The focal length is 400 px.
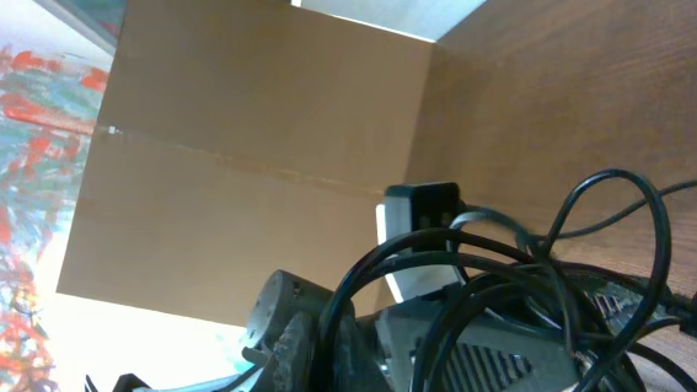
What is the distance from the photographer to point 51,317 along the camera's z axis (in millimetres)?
2261

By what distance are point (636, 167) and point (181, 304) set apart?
0.933 meters

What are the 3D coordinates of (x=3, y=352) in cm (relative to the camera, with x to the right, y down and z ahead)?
(-201.5, 91.2, 222.8)

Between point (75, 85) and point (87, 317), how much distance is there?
1.384 m

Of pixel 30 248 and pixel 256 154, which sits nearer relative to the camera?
pixel 256 154

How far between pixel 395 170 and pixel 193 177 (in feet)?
1.644

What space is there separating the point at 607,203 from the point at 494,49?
1.311 feet

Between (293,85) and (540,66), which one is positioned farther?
(293,85)

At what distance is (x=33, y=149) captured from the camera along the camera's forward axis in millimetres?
2239

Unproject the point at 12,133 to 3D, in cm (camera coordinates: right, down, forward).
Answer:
(-197.2, -36.8, 221.8)

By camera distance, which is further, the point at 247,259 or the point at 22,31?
the point at 22,31

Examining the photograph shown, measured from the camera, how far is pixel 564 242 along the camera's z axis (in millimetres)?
451

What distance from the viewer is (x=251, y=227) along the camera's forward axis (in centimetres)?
97.6

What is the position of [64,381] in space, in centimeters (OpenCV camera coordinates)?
(-167.8, 109.8, 227.8)

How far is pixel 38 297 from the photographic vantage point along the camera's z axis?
2.252m

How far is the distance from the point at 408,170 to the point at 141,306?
28.88 inches

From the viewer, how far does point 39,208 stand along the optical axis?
7.391 ft

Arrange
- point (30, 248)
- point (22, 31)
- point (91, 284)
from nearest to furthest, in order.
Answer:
point (91, 284), point (22, 31), point (30, 248)

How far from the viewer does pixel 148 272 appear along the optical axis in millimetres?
941

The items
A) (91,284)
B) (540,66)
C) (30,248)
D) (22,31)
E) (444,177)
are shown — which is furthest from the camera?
(30,248)

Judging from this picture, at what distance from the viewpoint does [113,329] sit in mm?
2310

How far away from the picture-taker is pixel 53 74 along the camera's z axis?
7.357 ft

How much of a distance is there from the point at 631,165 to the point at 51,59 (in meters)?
2.847
